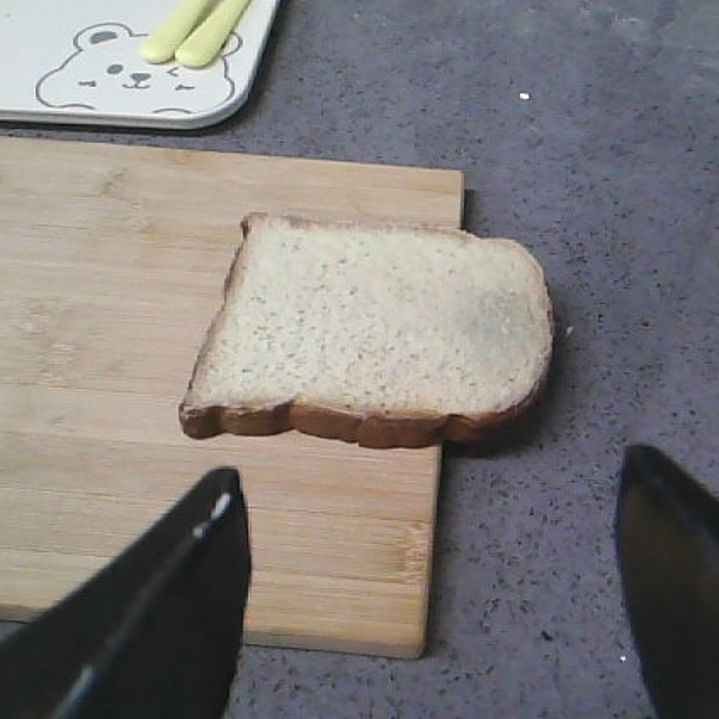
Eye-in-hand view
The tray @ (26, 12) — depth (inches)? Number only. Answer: 21.6
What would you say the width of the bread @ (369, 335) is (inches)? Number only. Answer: 5.3
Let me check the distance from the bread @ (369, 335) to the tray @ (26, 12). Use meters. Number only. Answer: 0.376
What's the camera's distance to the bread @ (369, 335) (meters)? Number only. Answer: 0.332
